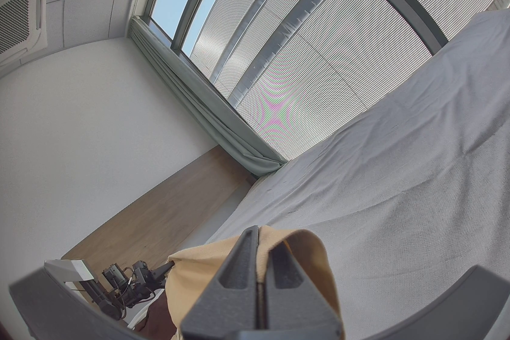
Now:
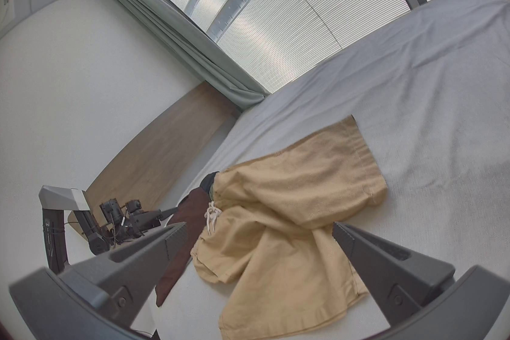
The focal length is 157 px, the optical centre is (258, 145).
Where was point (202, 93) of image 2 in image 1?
[216, 157]
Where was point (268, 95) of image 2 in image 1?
[284, 164]
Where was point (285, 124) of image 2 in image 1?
[293, 219]
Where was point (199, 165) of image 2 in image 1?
[203, 237]
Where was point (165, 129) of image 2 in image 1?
[172, 193]
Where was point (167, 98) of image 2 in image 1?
[178, 160]
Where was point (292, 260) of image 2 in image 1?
out of view
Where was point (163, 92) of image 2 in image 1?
[175, 154]
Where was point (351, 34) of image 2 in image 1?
[372, 93]
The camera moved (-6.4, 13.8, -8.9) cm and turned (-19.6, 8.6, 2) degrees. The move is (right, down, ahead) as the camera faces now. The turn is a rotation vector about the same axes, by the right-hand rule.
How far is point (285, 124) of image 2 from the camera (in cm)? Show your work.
Same point in image 1: (293, 219)
Lens distortion: too large to triangulate
Depth by eye ≈ 59.1 cm
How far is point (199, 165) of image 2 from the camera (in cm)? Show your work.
Same point in image 1: (203, 237)
Lens distortion: too large to triangulate
Depth by eye ≈ 107.2 cm
